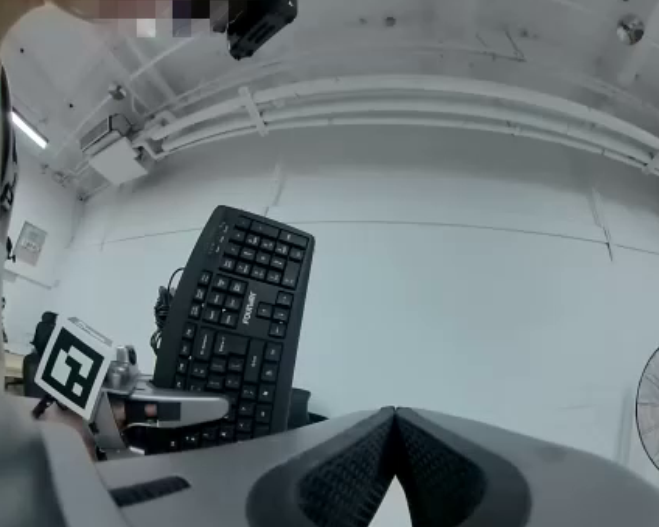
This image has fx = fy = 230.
What distance separates the keyboard at (233, 324) from the camera (centimetres)? No need to be exact. Say it as you would aloud.
Answer: Twenty-seven centimetres
What depth would a depth sensor at the camera report for the spot at (540, 341) (centimetres)? No need to be exact. Say it as you would aloud.
Answer: Forty-two centimetres
Give me the range from the camera to the spot at (577, 366). Answer in centimetres. No need to be exact. Say it as you would aloud.
Answer: Thirty-six centimetres
camera-to-spot at (296, 137) minus camera-to-spot at (414, 336) (centimetres)? No need to be exact. Say it as you would aloud.
Answer: Fifteen centimetres
What's the camera depth reading for the spot at (306, 328) (centimetres)? No need to be exact. Say it as you would aloud.
Answer: Seventy-two centimetres
